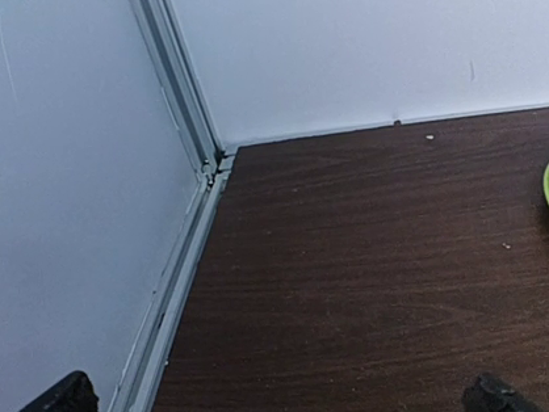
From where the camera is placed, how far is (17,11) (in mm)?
240

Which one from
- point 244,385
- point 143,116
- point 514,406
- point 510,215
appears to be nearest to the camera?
point 514,406

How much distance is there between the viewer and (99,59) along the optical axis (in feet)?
1.103

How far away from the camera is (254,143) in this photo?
0.507 m

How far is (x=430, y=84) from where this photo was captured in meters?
0.442

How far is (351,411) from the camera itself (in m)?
0.223

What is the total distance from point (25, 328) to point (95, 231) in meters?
0.102

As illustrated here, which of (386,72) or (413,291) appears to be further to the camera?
(386,72)

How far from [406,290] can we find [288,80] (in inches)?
10.86

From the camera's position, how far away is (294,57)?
446 mm

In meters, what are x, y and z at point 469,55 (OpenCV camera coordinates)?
(0.206, -0.156, 0.415)

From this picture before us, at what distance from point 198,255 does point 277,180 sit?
107 mm

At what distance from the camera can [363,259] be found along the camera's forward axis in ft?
1.015

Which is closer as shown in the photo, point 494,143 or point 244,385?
point 244,385

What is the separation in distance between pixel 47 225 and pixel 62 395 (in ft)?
0.682

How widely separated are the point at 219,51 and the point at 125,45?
110 millimetres

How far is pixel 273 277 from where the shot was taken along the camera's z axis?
0.316 m

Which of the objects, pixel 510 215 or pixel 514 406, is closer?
pixel 514 406

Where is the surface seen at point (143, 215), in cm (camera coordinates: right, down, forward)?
(-11.7, 1.0, 38.6)

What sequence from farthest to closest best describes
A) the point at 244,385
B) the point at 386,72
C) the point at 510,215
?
the point at 386,72 > the point at 510,215 > the point at 244,385

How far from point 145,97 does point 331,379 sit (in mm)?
313

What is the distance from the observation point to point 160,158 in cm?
43.2

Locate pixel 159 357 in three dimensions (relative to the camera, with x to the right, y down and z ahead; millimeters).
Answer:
(-77, 103, 281)
